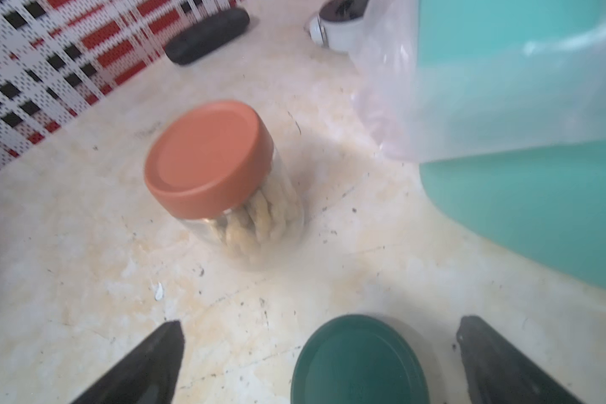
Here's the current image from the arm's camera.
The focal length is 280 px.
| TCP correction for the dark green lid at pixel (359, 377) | Right 24 mm, down 88 mm. |
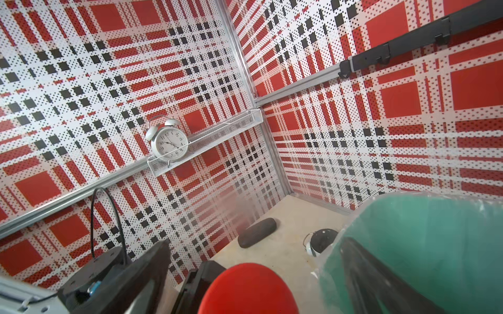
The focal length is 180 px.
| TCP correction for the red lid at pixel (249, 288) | Left 3 mm, down 31 mm. |
